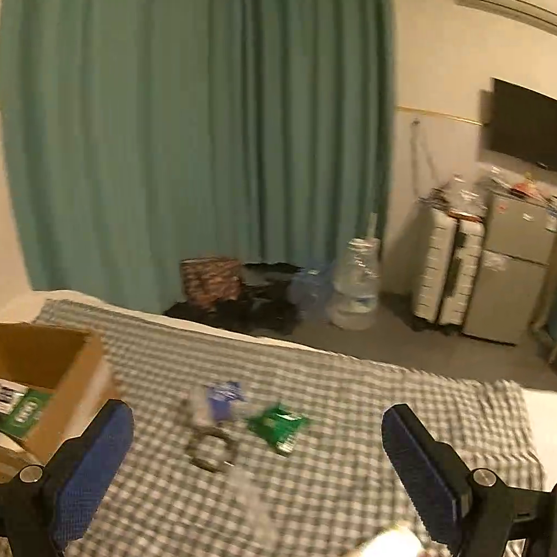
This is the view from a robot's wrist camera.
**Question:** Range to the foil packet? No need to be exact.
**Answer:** 45 cm

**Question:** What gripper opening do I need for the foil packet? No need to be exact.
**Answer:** 7 cm

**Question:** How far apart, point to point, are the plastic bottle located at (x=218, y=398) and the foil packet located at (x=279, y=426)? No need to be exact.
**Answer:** 9 cm

